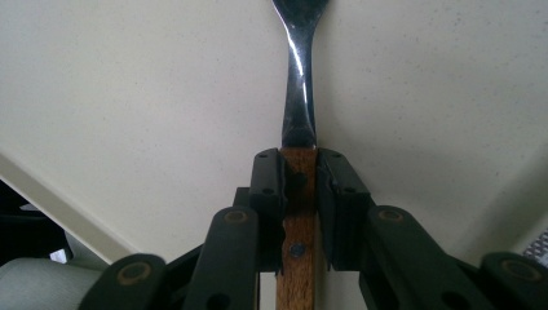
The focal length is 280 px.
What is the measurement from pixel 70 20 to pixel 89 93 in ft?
0.126

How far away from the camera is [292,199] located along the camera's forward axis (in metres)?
0.095

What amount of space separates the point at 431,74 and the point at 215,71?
0.086 metres

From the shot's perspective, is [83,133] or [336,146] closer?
[336,146]

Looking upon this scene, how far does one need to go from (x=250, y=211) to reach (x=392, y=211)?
37 millimetres

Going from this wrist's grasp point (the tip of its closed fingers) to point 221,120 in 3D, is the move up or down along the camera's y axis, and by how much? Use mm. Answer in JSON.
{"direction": "up", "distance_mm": 22}

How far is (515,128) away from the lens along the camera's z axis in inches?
3.58

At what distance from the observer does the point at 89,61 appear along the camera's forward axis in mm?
150

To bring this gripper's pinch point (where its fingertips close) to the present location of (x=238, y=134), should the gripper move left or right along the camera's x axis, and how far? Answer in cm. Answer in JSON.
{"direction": "left", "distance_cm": 2.5}

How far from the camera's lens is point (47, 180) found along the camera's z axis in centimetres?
18.9

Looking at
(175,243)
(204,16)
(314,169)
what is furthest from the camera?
(175,243)

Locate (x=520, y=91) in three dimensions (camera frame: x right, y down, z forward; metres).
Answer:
(0.078, -0.020, 0.088)

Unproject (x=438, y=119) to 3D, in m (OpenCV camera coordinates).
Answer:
(0.058, -0.012, 0.098)

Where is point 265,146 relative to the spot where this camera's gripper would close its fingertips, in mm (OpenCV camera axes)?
(-12, -10, 13)

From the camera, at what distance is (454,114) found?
96 mm

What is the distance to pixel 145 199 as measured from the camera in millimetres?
161

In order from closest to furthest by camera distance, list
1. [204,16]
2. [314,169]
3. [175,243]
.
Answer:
[314,169] → [204,16] → [175,243]

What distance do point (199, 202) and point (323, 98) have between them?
0.277 feet

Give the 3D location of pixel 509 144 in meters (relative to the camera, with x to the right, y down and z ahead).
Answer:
(0.078, -0.004, 0.092)

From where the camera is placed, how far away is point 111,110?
0.502 ft

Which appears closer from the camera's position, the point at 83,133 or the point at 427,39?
the point at 427,39

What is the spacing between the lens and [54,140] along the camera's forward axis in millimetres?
177

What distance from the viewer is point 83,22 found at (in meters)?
0.145

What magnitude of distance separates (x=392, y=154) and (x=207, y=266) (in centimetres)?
8.1

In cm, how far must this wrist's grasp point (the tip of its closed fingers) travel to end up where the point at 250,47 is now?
5.5

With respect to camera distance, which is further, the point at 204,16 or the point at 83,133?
the point at 83,133

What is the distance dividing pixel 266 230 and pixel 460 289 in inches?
1.73
